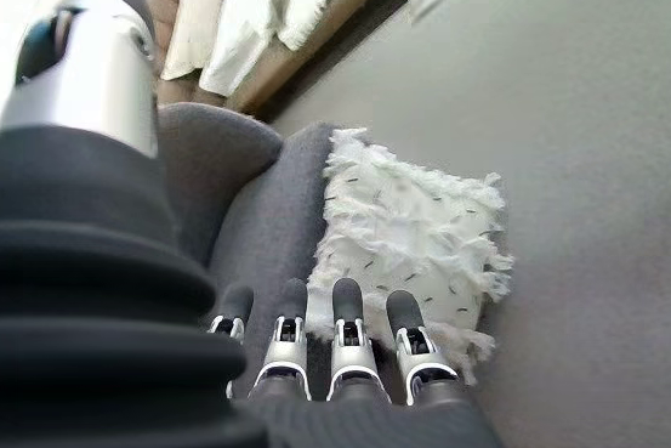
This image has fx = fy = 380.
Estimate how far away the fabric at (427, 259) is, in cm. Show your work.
Real size: about 37.7 cm
Endpoints: (327, 229), (506, 284)
Apparent size = sqrt((506 - 327)^2 + (284 - 229)^2) = 187 px
Distance = focal length * real size / apparent size = 380 * 37.7 / 187 = 76.6 cm
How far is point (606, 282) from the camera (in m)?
0.640
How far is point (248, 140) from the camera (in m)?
0.983
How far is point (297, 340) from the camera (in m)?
0.132
